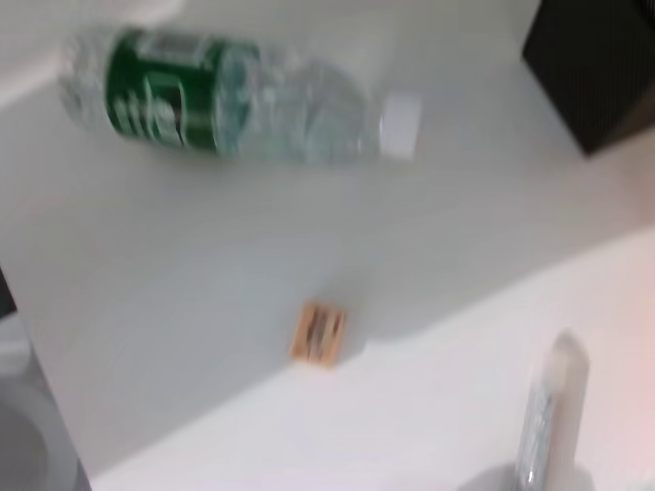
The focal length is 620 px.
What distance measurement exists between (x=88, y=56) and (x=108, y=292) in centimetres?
12.2

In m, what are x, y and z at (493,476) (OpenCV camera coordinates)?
(0.075, 0.108, 0.295)

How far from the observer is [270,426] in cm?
31.0

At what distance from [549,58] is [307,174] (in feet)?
0.445

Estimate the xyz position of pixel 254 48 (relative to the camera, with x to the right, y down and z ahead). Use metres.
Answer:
(-0.040, -0.099, 0.311)

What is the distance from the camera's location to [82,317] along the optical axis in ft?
1.095

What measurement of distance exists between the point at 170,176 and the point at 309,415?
0.153m

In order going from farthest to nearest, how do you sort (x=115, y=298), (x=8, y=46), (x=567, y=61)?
(x=8, y=46), (x=115, y=298), (x=567, y=61)

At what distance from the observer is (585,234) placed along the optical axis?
0.318 metres

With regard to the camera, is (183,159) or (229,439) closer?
(229,439)

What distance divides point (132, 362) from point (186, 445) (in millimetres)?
52

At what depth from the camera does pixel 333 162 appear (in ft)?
1.122

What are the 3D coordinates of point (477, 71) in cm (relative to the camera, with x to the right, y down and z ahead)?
(8.0, -9.8, 34.8)

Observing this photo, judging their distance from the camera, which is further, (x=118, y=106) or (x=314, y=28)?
(x=314, y=28)

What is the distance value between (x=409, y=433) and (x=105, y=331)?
0.166 metres

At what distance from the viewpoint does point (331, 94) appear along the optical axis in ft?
1.007

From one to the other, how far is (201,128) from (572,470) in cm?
24.1

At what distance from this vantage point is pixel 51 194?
0.355 metres

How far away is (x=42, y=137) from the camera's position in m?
0.366

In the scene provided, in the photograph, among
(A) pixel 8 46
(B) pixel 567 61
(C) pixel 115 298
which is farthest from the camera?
(A) pixel 8 46

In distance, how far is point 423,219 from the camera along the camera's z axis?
1.079 feet

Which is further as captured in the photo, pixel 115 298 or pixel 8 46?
pixel 8 46

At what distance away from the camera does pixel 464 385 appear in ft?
1.003
